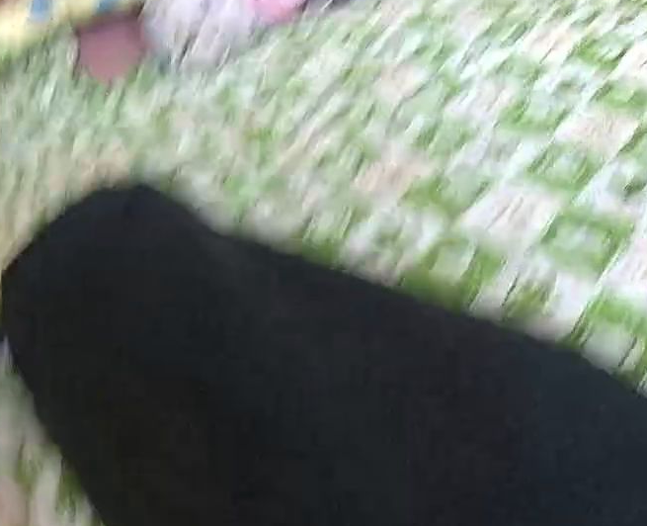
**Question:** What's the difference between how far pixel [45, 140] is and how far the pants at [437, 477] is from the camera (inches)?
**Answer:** I'd say 16.5 inches.

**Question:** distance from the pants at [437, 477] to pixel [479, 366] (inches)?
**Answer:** My estimate is 1.9 inches.

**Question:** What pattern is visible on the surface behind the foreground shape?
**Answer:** The surface has a checked pattern of green and whitish patches.

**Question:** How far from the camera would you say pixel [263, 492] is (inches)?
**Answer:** 7.5 inches from the camera.

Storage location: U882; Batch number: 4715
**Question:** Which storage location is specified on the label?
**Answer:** The specified storage location is U882.

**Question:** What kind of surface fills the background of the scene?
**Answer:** A cloth resembling a bed sheet

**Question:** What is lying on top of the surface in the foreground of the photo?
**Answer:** A large black shape

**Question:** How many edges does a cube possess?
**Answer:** A cube possesses twelve edges.

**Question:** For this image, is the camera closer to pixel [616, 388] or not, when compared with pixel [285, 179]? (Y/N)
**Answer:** Y

